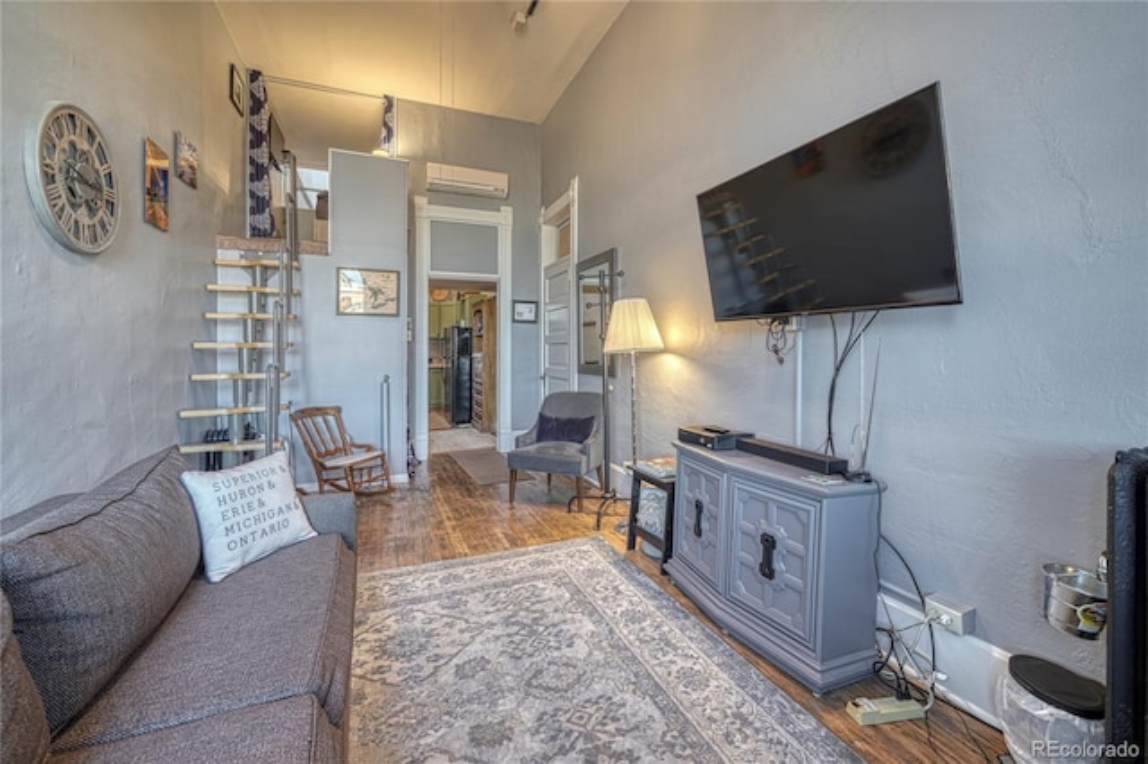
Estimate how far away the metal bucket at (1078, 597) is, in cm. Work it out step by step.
Edge pixels: (1074, 566), (1075, 637)
Physical span ≈ 18.1 cm
Apparent span = sqrt((1075 - 1074)^2 + (637 - 566)^2) = 71 px
Focal length ≈ 490 px
Depth = focal length * physical span / apparent span = 490 * 18.1 / 71 = 124.9 cm
